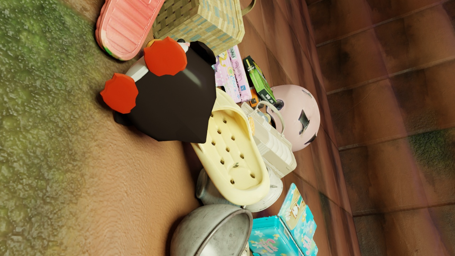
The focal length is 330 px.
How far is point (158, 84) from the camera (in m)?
0.414
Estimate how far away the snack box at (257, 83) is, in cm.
97.7
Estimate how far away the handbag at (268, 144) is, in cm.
80.7
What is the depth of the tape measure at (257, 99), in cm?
96.4
